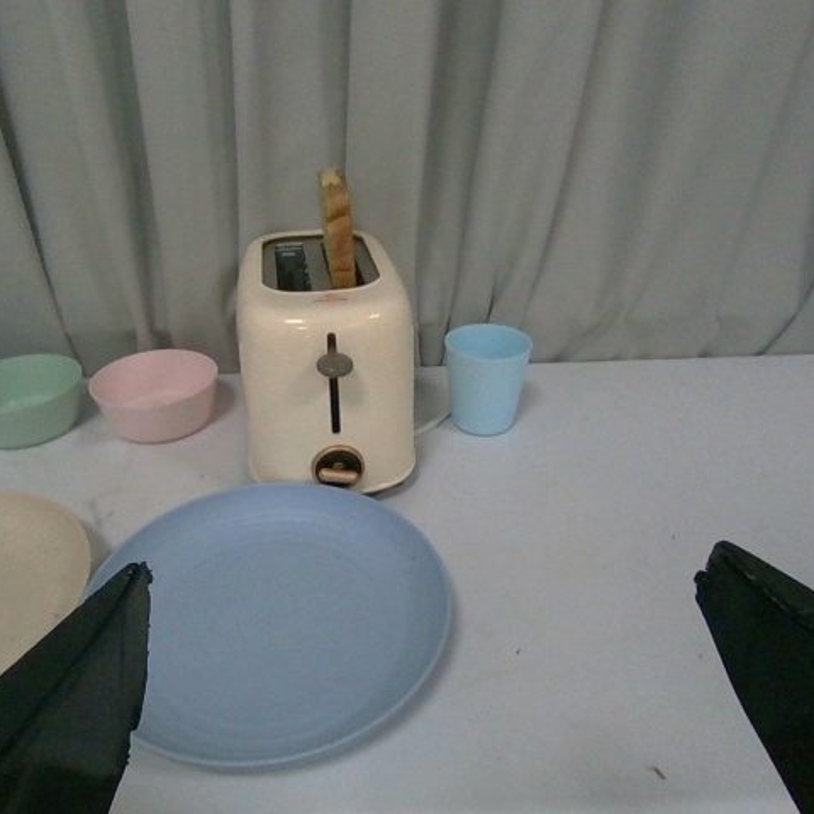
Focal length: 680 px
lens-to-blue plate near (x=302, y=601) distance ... 445 mm
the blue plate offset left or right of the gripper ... 36 mm left
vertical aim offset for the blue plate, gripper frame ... 259 mm down
